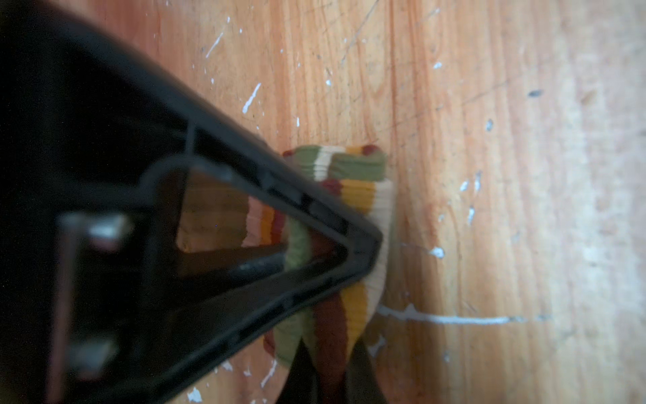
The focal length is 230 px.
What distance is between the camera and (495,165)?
71mm

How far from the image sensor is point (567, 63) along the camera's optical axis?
6.2 cm

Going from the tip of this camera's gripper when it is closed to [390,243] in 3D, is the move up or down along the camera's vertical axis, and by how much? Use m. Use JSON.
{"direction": "up", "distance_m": 0.033}

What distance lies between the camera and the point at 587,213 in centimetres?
6.1

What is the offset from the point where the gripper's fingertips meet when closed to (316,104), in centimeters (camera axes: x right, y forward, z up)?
(-0.4, 1.1, 9.0)

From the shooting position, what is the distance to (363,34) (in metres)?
0.092

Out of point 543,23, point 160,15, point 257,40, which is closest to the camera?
point 543,23

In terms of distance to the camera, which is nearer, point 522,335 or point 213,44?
point 522,335

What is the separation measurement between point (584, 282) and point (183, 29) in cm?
24.1

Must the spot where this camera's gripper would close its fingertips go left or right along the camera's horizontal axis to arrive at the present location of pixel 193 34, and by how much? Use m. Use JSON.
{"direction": "left", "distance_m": 0.092}

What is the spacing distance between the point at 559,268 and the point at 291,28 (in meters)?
0.136

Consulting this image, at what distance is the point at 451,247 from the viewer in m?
0.078

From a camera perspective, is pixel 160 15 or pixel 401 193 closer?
pixel 401 193

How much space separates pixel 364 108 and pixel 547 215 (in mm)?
68

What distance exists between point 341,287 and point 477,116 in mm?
67

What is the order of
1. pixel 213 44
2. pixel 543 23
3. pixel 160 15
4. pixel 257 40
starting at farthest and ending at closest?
pixel 160 15 > pixel 213 44 > pixel 257 40 > pixel 543 23

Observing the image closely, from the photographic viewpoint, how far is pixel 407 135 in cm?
8.4

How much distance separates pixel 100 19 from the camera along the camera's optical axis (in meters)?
0.250

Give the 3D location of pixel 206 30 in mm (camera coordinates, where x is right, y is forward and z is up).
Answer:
(-80, 149, 101)

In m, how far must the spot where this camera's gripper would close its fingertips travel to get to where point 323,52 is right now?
0.111

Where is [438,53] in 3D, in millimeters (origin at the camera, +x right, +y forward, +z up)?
(39, 78, 46)

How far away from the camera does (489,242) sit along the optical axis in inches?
2.85

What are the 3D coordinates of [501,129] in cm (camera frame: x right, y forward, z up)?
(5.4, 7.0, 1.9)

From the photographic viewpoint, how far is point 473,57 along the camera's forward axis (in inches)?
2.89

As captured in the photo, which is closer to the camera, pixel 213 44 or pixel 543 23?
pixel 543 23

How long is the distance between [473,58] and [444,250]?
6.0cm

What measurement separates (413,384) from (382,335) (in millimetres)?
18
